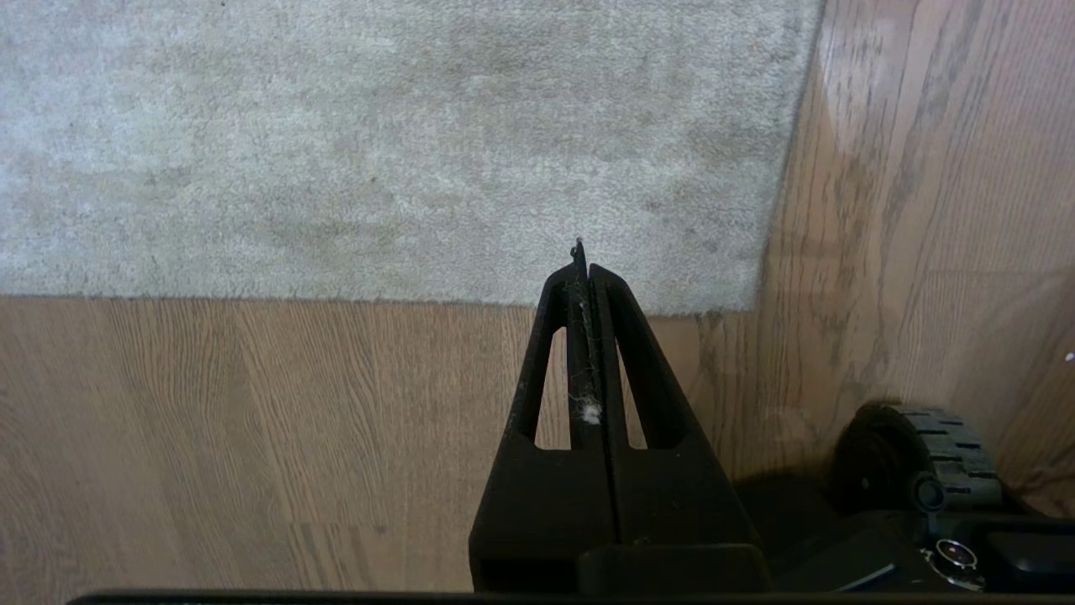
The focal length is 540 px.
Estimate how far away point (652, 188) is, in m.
0.440
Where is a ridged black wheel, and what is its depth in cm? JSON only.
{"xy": [904, 439], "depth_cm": 46.3}
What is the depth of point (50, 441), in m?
0.609
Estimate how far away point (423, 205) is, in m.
0.457
